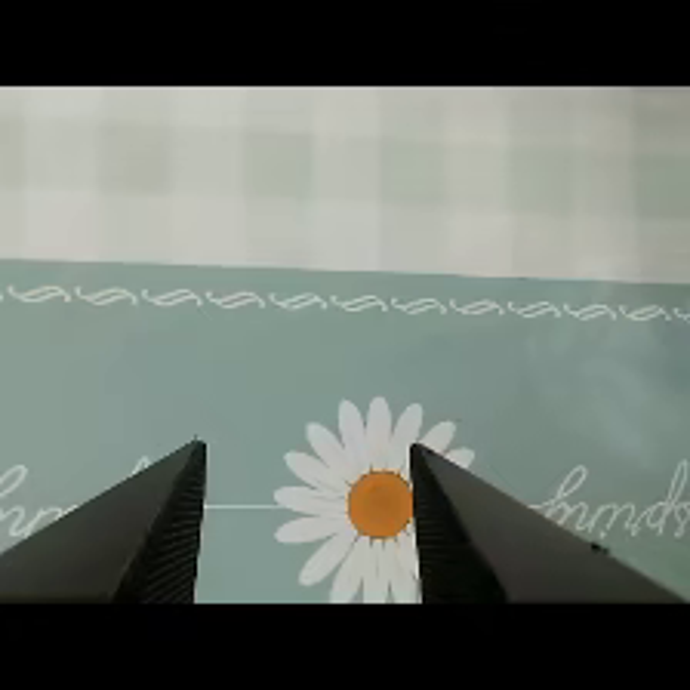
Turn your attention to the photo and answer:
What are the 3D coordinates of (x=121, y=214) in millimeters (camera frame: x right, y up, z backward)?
(-110, 79, -407)

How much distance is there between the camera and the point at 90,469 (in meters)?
0.394

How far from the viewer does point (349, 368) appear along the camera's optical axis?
1.369 ft

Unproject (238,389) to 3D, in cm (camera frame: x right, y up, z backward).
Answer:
(-4.5, -1.8, -40.8)

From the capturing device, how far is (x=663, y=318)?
448 mm

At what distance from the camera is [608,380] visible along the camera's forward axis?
1.442ft

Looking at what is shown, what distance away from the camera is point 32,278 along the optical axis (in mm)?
397

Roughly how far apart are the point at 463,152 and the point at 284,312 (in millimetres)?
144

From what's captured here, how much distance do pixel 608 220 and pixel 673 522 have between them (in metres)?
0.184

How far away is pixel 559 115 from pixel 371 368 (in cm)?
19.3

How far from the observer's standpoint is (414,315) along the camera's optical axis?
0.426m

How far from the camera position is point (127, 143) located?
0.410m

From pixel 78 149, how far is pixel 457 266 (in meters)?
0.223

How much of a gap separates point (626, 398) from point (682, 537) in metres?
0.088

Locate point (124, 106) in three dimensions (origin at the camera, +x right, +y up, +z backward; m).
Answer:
(-0.109, 0.140, -0.411)

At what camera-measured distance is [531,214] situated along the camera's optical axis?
44.1 centimetres

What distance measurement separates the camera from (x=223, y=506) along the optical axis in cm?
40.1

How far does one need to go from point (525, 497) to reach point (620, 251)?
0.160 meters
